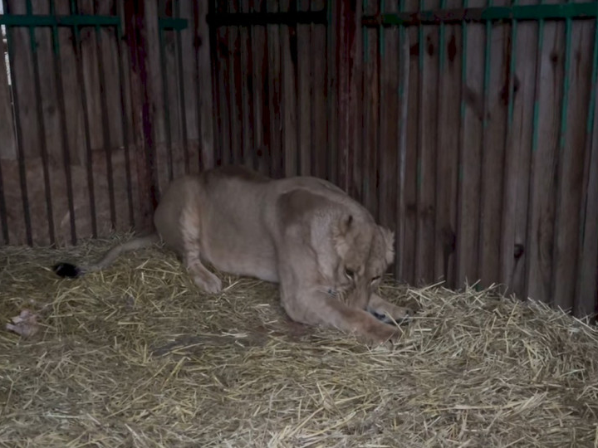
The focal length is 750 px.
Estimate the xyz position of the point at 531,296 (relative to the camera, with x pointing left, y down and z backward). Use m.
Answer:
(-1.34, 0.42, -4.30)

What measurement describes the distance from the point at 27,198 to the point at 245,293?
2.04 meters

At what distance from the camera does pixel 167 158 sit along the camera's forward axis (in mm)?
6439

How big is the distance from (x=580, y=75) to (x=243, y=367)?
2.29 metres

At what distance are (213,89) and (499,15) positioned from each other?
9.92 ft

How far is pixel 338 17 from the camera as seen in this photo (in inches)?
201

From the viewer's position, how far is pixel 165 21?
242 inches

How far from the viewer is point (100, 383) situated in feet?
12.0

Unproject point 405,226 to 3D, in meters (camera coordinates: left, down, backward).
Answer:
(-0.71, 0.02, -5.00)

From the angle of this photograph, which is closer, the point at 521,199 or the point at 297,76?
the point at 521,199

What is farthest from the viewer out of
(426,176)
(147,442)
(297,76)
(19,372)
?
(297,76)

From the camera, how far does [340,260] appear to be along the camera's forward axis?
169 inches

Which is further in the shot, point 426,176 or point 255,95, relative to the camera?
point 255,95

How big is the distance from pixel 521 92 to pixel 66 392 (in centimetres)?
286

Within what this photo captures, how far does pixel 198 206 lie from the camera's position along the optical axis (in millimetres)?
5496

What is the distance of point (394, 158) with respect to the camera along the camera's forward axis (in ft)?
16.3

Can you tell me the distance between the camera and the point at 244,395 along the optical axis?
354 centimetres

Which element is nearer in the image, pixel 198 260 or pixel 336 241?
pixel 336 241

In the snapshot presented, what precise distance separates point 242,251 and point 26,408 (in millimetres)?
2063

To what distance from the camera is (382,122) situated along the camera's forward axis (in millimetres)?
5011

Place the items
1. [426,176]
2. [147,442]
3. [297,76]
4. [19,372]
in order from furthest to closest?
[297,76]
[426,176]
[19,372]
[147,442]

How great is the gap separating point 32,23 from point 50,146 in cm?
93

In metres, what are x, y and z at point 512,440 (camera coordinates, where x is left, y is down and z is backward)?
(-0.90, 0.91, -3.13)
